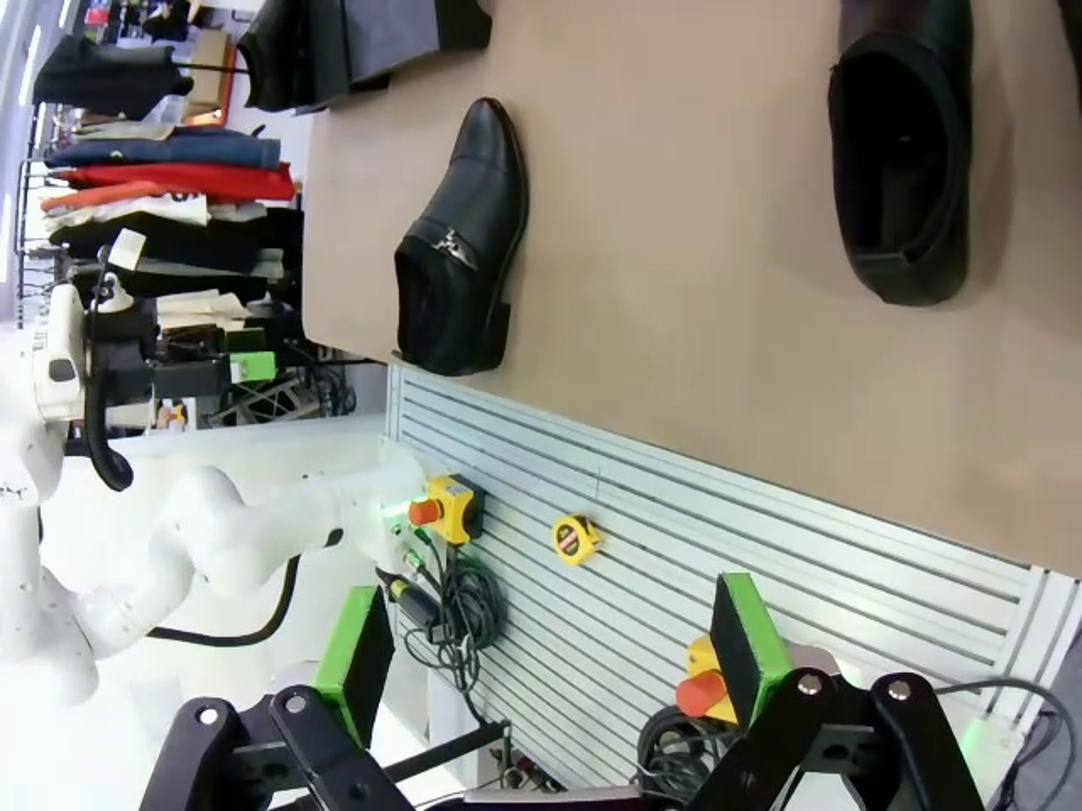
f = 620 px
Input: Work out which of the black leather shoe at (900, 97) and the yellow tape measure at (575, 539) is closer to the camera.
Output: the black leather shoe
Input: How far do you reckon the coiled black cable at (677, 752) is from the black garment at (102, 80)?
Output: approximately 215.7 cm
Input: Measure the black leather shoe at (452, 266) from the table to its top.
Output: approximately 8.9 cm
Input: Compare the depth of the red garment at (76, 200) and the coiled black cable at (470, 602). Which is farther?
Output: the red garment
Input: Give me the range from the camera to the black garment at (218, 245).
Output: approximately 153.2 cm
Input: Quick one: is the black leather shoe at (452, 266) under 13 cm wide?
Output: yes
